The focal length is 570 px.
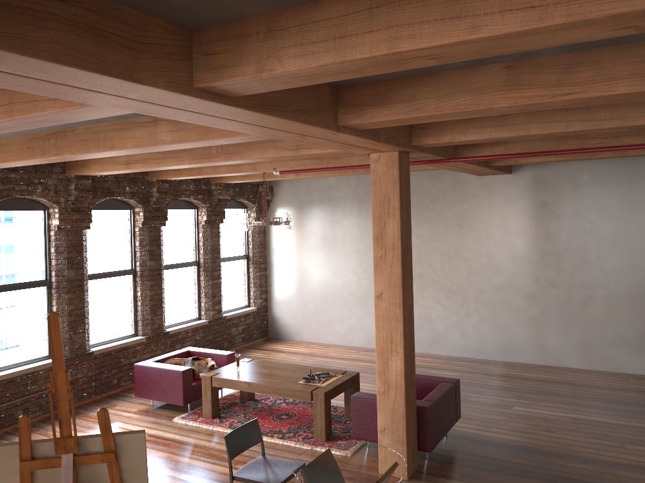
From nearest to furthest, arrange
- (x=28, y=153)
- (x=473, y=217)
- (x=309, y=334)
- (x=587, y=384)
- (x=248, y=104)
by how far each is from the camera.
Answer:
(x=248, y=104)
(x=28, y=153)
(x=587, y=384)
(x=473, y=217)
(x=309, y=334)

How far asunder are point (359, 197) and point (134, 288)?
4306mm

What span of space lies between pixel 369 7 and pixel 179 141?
2.80 meters

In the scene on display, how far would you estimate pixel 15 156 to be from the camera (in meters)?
5.73

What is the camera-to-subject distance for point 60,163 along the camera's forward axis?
7.53m

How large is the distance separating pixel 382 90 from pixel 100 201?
5.87 metres

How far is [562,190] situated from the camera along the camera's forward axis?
8952 millimetres

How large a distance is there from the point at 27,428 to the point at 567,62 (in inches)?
130

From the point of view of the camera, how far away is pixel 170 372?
7332 mm

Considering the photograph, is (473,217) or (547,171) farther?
(473,217)

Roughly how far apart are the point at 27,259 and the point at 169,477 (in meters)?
3.58

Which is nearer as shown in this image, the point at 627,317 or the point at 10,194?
the point at 10,194

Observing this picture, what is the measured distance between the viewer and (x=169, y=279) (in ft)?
31.5

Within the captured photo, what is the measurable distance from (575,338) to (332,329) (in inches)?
170

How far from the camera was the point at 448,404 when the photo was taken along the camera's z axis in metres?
6.18

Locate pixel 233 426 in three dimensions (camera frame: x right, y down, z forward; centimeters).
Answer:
(-106, 219, 690)

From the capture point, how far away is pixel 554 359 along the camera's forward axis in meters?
9.16

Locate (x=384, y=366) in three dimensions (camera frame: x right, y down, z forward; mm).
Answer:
(584, 1188, 5484)

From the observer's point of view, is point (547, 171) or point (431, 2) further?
point (547, 171)

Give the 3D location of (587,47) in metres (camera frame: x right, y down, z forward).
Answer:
(1.47, -1.07, 3.12)

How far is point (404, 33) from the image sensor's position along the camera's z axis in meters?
2.15

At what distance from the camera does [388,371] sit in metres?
5.46

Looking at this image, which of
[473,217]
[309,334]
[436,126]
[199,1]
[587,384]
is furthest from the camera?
[309,334]
